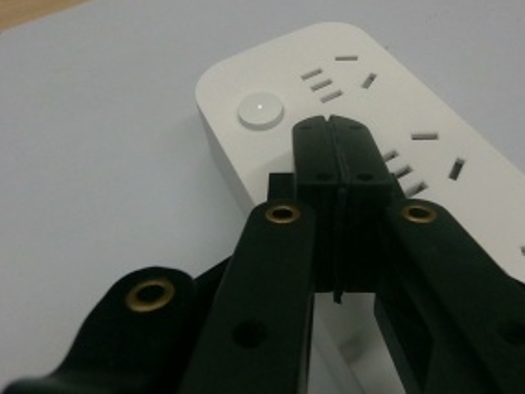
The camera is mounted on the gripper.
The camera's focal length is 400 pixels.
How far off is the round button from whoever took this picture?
5.0 in

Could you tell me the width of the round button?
0.6 in

